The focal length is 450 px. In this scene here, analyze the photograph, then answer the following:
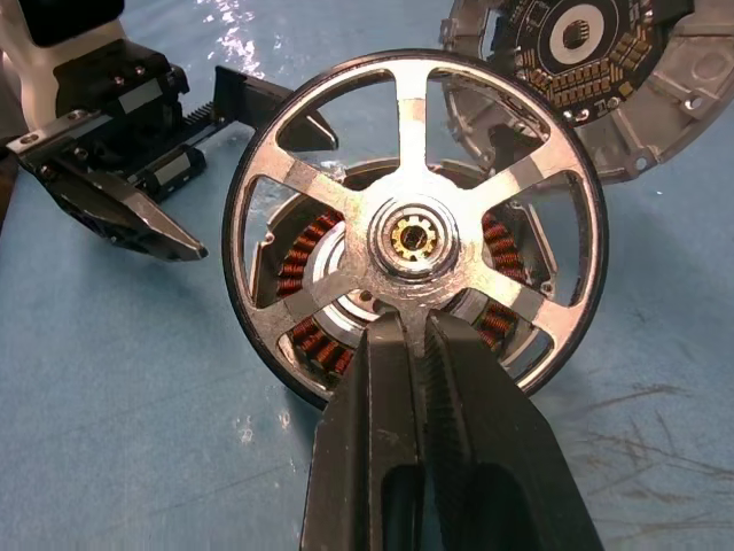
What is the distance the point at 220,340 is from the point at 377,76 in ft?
0.37

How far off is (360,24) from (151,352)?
262 millimetres

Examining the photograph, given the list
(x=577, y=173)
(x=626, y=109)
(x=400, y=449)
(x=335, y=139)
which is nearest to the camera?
(x=400, y=449)

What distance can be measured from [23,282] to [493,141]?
0.20 metres

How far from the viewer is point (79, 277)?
0.638 ft

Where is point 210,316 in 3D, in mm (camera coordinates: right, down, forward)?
(-59, 15, 177)

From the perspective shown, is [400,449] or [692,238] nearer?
[400,449]

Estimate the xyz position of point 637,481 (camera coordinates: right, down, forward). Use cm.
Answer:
(8.0, 5.9, 13.1)

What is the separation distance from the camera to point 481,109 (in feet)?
0.43

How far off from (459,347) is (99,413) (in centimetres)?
14.1

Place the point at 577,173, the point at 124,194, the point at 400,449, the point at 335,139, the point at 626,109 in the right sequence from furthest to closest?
1. the point at 335,139
2. the point at 124,194
3. the point at 626,109
4. the point at 577,173
5. the point at 400,449

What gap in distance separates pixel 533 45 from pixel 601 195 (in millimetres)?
66

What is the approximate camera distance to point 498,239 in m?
0.12

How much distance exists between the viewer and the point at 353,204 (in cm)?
9.8

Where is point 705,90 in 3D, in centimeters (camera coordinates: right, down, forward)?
(8.5, -4.7, 11.1)

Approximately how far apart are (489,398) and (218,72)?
206 mm

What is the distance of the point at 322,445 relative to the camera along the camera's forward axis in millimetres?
65

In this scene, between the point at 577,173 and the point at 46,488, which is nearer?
the point at 577,173

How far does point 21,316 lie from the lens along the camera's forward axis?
186mm

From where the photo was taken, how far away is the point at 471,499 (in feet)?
0.20

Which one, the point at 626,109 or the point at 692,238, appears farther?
the point at 692,238

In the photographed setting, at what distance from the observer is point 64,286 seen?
0.19m

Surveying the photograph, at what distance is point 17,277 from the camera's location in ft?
0.65
